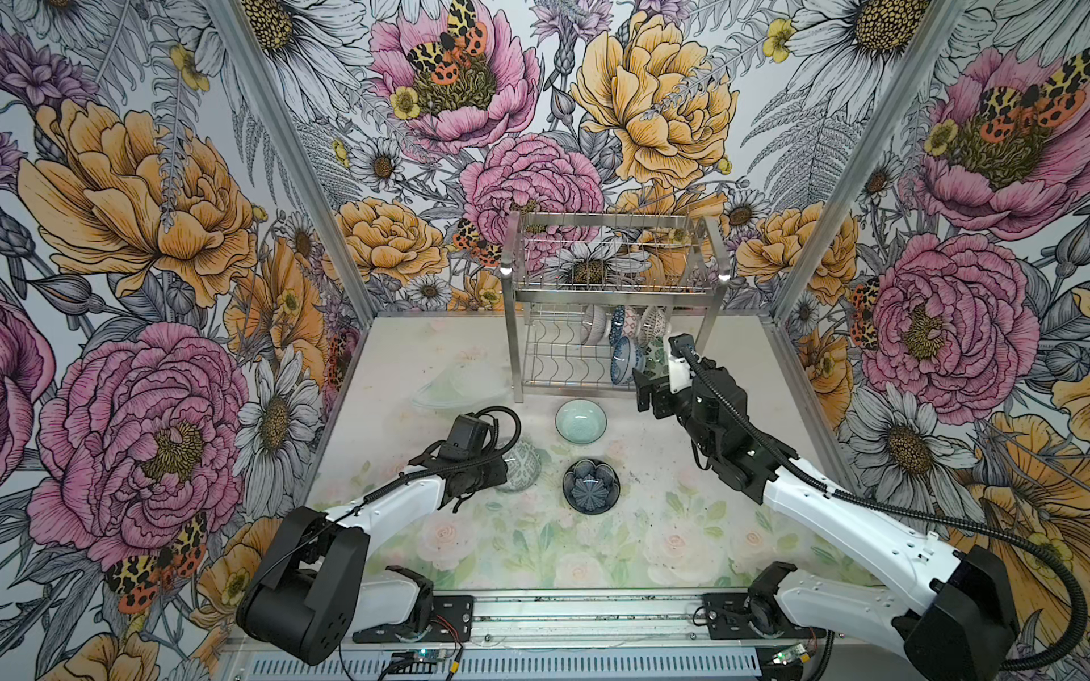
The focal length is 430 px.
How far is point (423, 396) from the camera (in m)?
1.054
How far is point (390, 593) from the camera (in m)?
0.578
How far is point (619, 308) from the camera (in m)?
1.127
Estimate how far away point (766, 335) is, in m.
1.193
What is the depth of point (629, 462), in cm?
94.8
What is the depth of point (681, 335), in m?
0.668
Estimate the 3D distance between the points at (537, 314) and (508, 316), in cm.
34.7
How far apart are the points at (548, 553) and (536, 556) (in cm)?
2.2
